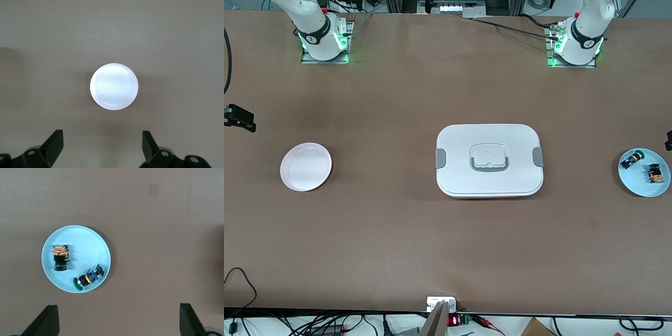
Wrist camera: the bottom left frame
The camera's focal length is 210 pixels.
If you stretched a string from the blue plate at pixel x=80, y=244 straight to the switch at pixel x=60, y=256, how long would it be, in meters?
0.062 meters.

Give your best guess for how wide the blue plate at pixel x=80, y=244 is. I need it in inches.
7.4 inches.

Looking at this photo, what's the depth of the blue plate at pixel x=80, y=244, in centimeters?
55.8 centimeters.

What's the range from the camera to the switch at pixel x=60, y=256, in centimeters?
53.4 centimeters.

